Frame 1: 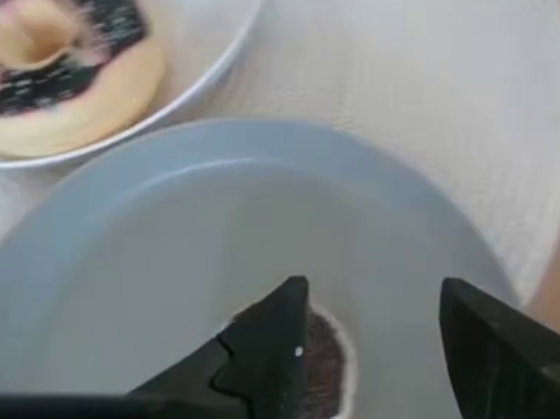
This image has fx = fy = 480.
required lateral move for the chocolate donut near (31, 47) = left
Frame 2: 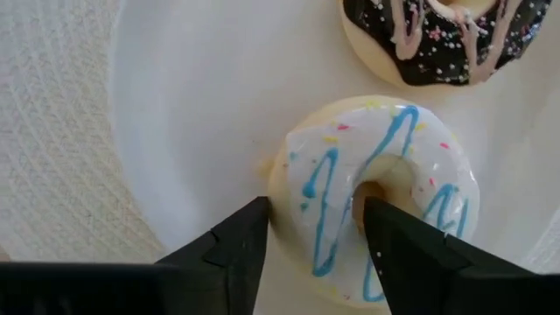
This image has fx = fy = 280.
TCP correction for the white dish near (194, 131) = left by 0.045 metres and up by 0.028 metres
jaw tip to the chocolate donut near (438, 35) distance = 0.080 metres
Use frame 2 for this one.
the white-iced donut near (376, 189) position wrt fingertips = right by 0.027 metres, up by 0.006 metres and forward by 0.005 metres
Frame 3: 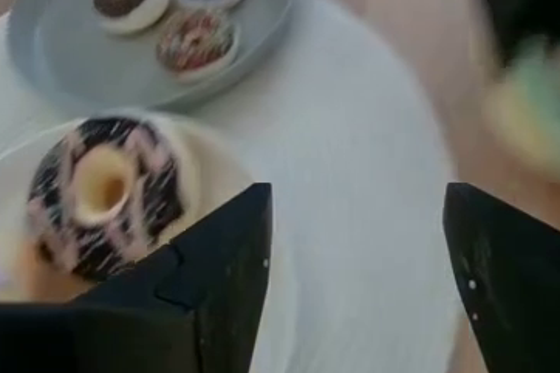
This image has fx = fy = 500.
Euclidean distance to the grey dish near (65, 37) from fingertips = 0.285 metres
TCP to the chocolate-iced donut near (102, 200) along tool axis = 0.109 metres
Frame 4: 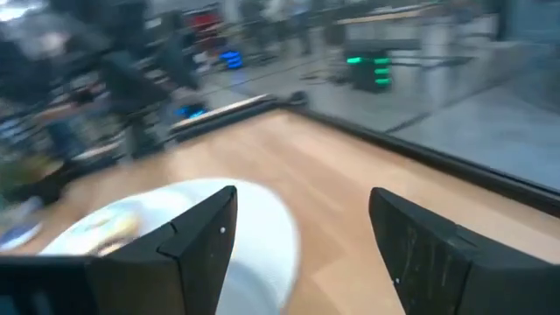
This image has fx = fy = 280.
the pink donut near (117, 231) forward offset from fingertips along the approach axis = 0.210 metres
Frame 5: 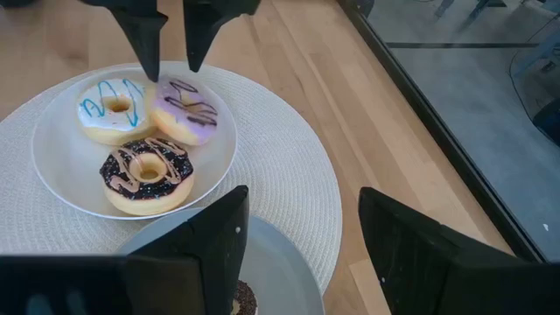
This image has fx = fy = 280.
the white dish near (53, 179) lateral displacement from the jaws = left by 0.216 metres
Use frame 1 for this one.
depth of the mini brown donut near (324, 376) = 0.159 metres
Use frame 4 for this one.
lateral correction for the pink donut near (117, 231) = left
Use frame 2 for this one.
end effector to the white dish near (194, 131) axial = 0.011 metres
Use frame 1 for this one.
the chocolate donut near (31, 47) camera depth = 0.174 metres
